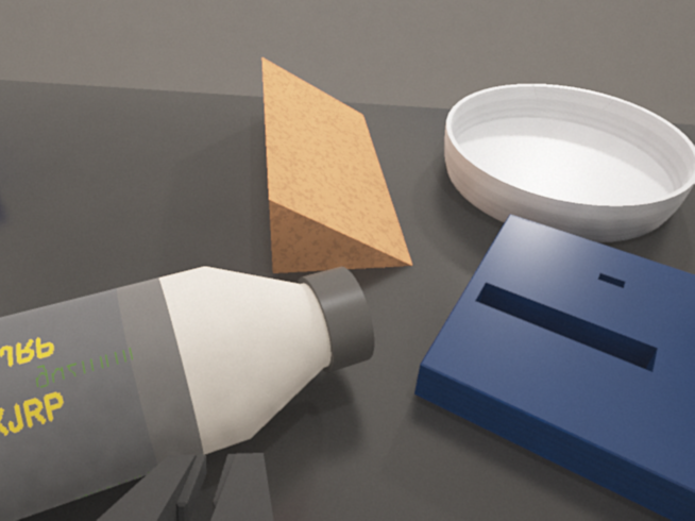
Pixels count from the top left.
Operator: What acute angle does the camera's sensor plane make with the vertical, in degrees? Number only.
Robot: 42
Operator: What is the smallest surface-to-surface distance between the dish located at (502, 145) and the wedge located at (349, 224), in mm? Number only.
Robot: 31
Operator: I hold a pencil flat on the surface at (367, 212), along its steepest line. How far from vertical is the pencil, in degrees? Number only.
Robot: 57
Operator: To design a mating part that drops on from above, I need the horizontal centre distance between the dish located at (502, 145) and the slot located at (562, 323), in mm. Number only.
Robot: 120
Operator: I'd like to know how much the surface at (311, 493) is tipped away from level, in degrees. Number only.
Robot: 0
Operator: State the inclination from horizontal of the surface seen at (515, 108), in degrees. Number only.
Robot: 80
